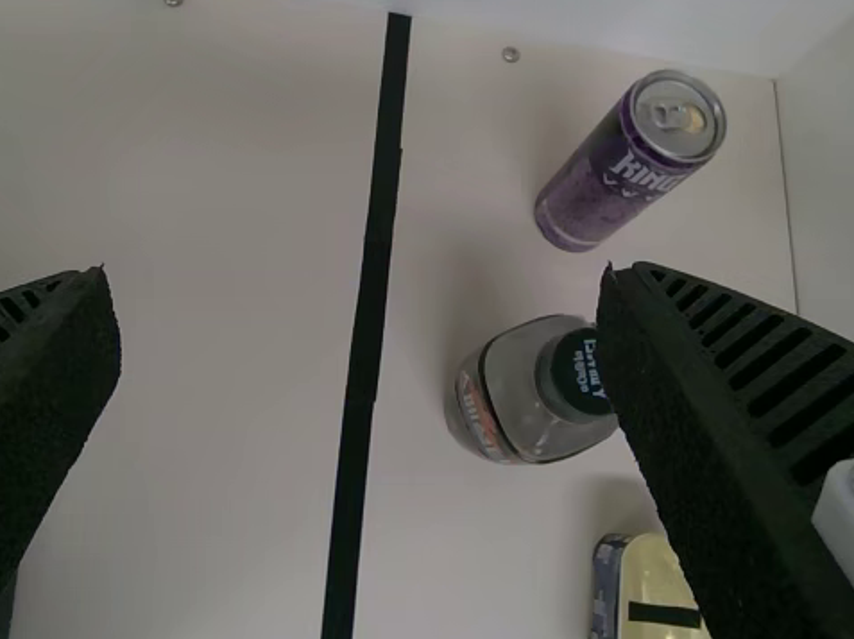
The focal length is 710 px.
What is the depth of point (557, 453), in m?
0.331
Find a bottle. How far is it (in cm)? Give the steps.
Location: (534, 396)
Opposite edges: (510, 330), (542, 464)
Span in the image = √((542 − 510)² + (464 − 330)²) = 138 px
True span ≈ 6.5 cm
Distance from the camera = focal length × true span / span in the image = 710 × 6.5 / 138 = 33.4 cm
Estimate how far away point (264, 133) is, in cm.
49.1
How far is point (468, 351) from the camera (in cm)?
46.3
